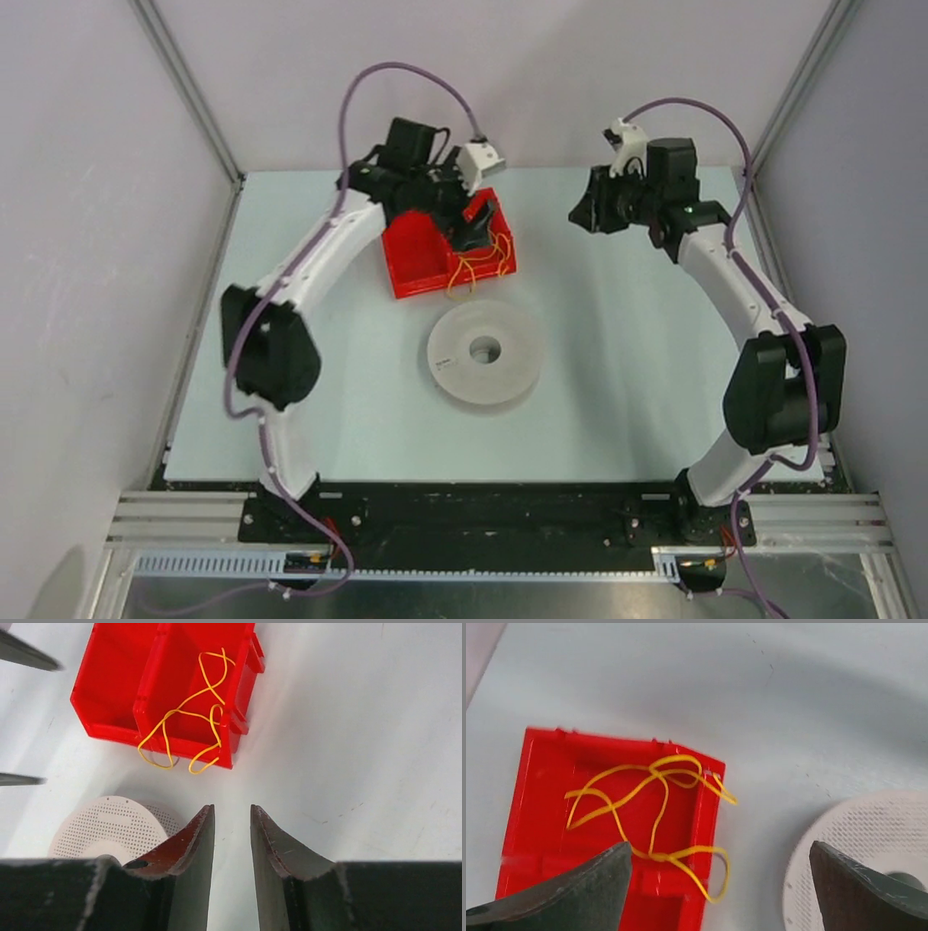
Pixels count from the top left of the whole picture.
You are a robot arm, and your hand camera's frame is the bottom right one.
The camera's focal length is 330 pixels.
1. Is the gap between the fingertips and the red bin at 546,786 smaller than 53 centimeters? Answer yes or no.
yes
